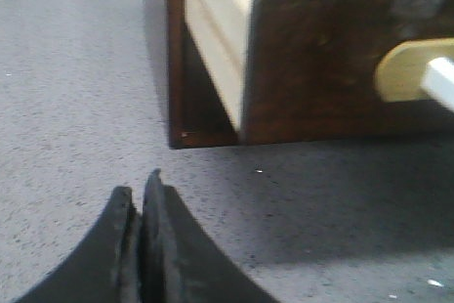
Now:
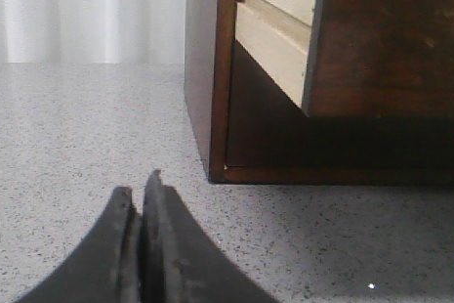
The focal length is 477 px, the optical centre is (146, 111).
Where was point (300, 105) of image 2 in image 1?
[238, 130]
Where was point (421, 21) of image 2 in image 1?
[340, 66]
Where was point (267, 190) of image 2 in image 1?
[222, 152]
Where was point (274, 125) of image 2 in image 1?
hidden
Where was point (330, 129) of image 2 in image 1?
hidden
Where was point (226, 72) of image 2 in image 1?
[180, 51]
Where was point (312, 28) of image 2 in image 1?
[246, 72]
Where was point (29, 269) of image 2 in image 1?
[10, 257]
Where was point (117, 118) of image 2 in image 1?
[81, 74]
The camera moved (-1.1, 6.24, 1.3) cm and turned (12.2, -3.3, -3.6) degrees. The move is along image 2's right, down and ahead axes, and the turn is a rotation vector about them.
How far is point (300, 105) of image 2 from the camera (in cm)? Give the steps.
Match in image 1: (238, 130)
Lens distortion: small
With the camera's turn undone = (238, 130) rotated by (-12.2, 3.3, 3.6) degrees = (266, 242)
Shift in y = 242 - 105 = 137 px
Pixels from centre = 242 - 111 = 131 px
Depth = (focal length × move down - pixels from centre × move ahead) / shift = (477 × 6.24 - 131 × 1.3) / 137 = (2976.48 - 170.3) / 137 = 2806.18 / 137 = 20.5 cm
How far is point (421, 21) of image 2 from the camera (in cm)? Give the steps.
Match in image 1: (340, 66)
Lens distortion: small
With the camera's turn undone = (340, 66) rotated by (-12.2, 3.3, 3.6) degrees = (373, 182)
Shift in y = 182 - 21 = 161 px
Pixels from centre = 182 - 111 = 71 px
Depth = (focal length × move down - pixels from centre × move ahead) / shift = (477 × 6.24 - 71 × 1.3) / 161 = (2976.48 - 92.3) / 161 = 2884.18 / 161 = 17.9 cm
